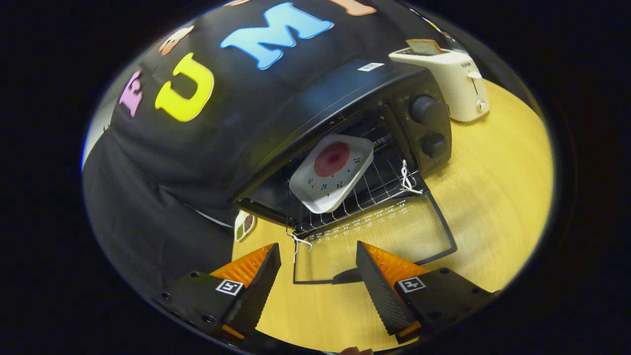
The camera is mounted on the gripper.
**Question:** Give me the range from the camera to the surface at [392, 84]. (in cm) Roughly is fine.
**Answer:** About 9 centimetres

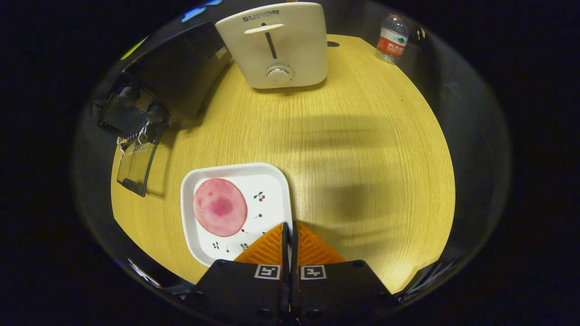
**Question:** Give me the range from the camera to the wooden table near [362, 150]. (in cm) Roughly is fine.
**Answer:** About 17 centimetres

